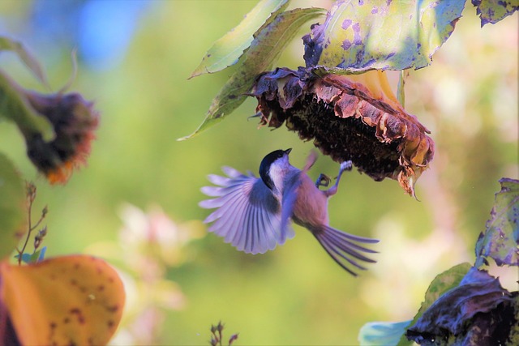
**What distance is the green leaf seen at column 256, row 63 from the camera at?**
62.3 cm.

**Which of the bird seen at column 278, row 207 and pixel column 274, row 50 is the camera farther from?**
The bird seen at column 278, row 207.

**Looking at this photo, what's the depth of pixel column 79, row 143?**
57.4 cm.

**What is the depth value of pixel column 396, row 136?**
60.1 cm.

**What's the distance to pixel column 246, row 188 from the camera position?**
80.3 cm.

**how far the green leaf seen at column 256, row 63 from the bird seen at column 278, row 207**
17.5 cm.

